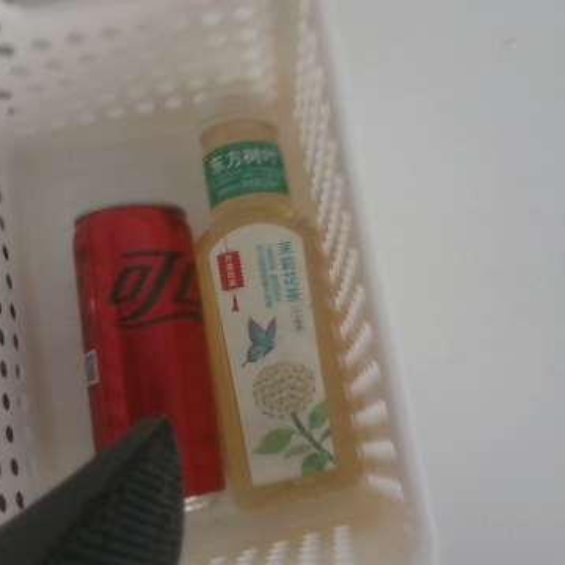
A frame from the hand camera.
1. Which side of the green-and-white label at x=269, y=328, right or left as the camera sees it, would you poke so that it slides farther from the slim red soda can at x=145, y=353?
left
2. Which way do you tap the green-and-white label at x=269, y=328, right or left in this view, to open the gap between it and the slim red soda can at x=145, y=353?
right
